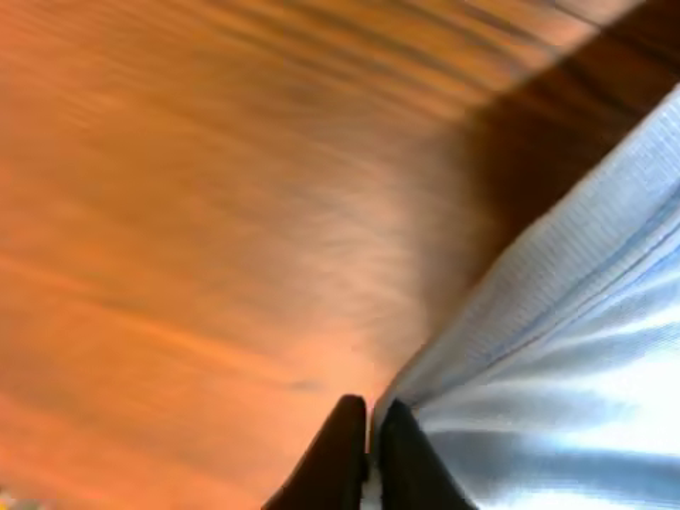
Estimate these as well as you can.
the depth at point column 60, row 46?
A: 14.7 centimetres
B: 1.9 centimetres
C: 3.7 centimetres
D: 7.4 centimetres

A

does point column 292, row 70 exceed 21 centimetres in distance from the camera
A: Yes
B: No

B

What's the as-the-crow-flies distance from point column 60, row 46 to point column 264, row 116?
A: 6.7 centimetres
B: 3.8 centimetres

A

Point column 194, row 386 further away than point column 264, row 116?
A: No
B: Yes

B

